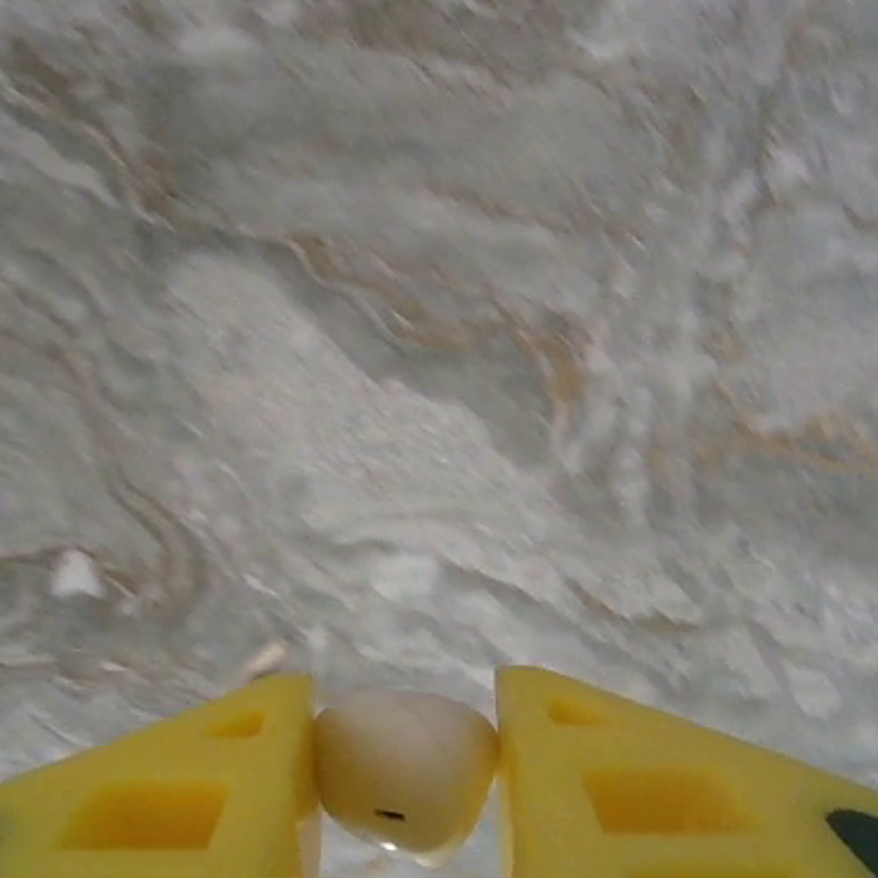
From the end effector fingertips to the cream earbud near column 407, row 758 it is 0.011 m.
